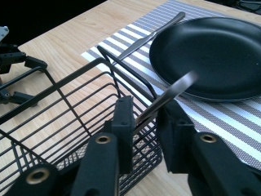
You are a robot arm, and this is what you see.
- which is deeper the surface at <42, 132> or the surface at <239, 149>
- The surface at <42, 132>.
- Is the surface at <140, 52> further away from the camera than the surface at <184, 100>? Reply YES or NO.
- YES.
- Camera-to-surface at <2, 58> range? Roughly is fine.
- About 30 centimetres.
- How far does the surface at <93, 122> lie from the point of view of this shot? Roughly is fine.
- About 28 centimetres.
